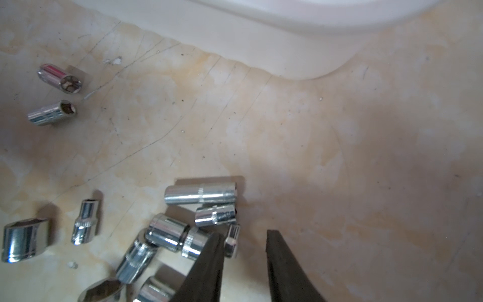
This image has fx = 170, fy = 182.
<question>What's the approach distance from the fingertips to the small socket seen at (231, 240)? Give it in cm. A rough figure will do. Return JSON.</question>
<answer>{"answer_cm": 1}</answer>
